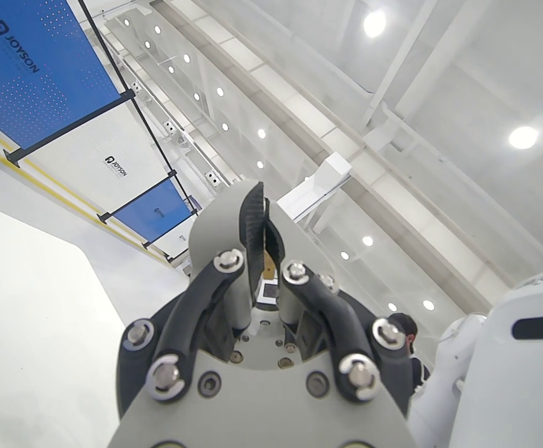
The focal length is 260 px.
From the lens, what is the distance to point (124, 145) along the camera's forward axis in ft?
8.588

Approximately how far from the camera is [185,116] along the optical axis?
7.025m

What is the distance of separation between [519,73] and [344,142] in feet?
7.965

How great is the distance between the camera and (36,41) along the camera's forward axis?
4.753 feet

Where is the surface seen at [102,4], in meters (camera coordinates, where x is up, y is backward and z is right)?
(5.317, -5.451, -4.126)

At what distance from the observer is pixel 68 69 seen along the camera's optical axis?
171.4 cm

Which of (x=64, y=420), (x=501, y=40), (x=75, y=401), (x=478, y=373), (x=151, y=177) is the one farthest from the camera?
(x=151, y=177)

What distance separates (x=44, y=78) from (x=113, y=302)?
1808 millimetres

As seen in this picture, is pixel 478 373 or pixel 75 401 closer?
pixel 478 373

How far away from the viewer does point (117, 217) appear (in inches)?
136.64

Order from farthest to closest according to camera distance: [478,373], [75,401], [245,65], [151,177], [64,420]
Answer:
[245,65] → [151,177] → [75,401] → [64,420] → [478,373]

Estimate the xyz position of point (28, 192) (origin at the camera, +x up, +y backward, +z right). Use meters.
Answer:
(0.233, -1.860, -1.880)

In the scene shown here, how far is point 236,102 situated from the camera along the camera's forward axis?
19.430 ft

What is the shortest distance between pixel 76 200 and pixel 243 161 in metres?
4.853

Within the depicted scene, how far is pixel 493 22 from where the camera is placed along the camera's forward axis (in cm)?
215.4

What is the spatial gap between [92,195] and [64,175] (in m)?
0.479

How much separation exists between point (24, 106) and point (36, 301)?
217.3 centimetres

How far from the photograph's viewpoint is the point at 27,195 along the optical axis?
1.844 meters

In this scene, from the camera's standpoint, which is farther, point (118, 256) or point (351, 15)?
point (351, 15)

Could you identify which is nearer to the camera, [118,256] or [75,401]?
[75,401]

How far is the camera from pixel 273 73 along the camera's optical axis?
4.772 m

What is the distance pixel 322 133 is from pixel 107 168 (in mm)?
3345

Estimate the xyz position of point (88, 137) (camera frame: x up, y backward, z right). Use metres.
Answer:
(0.807, -2.265, -1.708)
